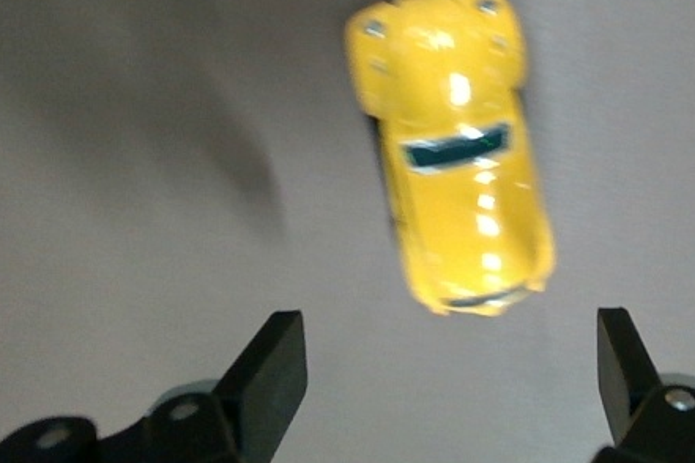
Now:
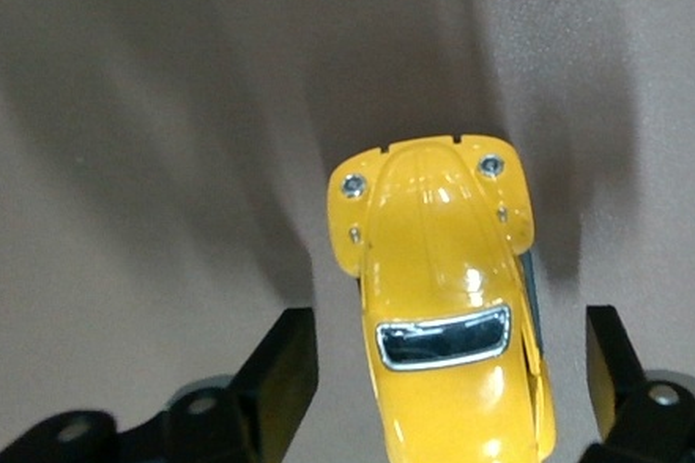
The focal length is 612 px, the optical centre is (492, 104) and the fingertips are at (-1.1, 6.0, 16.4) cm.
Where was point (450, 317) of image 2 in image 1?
[463, 132]
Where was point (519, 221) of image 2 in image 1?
[513, 51]
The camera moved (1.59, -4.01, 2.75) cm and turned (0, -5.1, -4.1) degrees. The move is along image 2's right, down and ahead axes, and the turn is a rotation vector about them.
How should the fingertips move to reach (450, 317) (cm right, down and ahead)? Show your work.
Match in image 1: (463, 132)
Lens distortion: small
Corrected for the turn = (463, 132) rotated by (0, 5.1, 4.1) degrees = (516, 132)
Shift in y = 132 - 317 = -185 px
Pixels from centre = 132 - 104 = 28 px
Depth = (focal length * move down - pixels from centre * move ahead) / shift = (612 * (-4.01) - 28 * 2.75) / (-185) = (-2454.12 - 77) / (-185) = -2531.12 / (-185) = 13.7 cm
Right of the camera = (x - centre x) * depth / focal length = (450 - 492) * 13.7 / 612 = -0.9 cm
Down from the camera = (y - centre y) * depth / focal length = (317 - 104) * 13.7 / 612 = 4.8 cm
From the fingertips = (right, down, depth) - fingertips = (-0.9, 4.8, 13.7) - (-1.1, 6.0, 16.4) = (0.2, -1.2, -2.7) cm
Between the fingers? maybe
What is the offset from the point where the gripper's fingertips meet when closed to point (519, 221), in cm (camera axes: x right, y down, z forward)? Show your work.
Match in image 1: (513, 51)
Lens distortion: small
Corrected for the turn = (513, 51) rotated by (0, 5.1, 4.1) degrees = (572, 54)
Shift in y = 54 - 221 = -167 px
Pixels from centre = 54 - 104 = -50 px
Depth = (focal length * move down - pixels from centre * move ahead) / shift = (612 * (-4.01) - (-50) * 2.75) / (-167) = (-2454.12 - (-137.5)) / (-167) = -2316.62 / (-167) = 13.9 cm
Right of the camera = (x - centre x) * depth / focal length = (519 - 492) * 13.9 / 612 = 0.6 cm
Down from the camera = (y - centre y) * depth / focal length = (221 - 104) * 13.9 / 612 = 2.7 cm
From the fingertips = (right, down, depth) - fingertips = (0.6, 2.7, 13.9) - (-1.1, 6.0, 16.4) = (1.7, -3.3, -2.5) cm
Between the fingers? no
